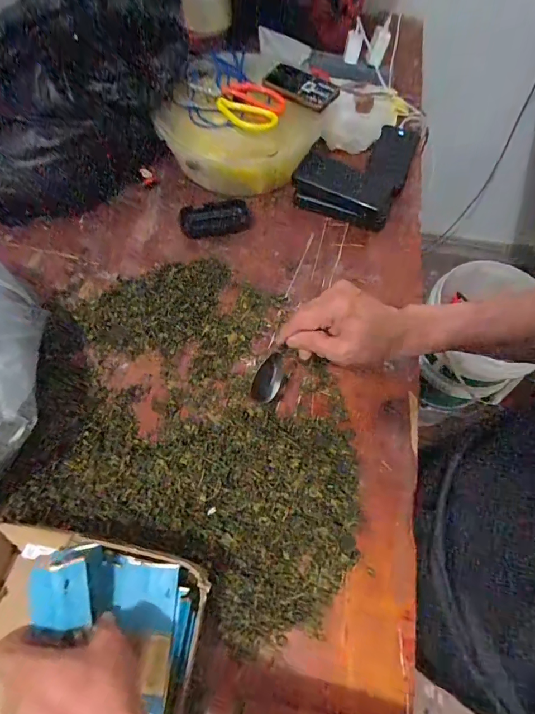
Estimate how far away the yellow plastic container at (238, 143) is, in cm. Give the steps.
Edges: (176, 86), (297, 167)
Real span ≈ 24.7 cm
Apparent span = sqrt((297 - 176)^2 + (167 - 86)^2) = 146 px
Focal length ≈ 400 px
Depth = focal length * real span / apparent span = 400 * 24.7 / 146 = 67.7 cm
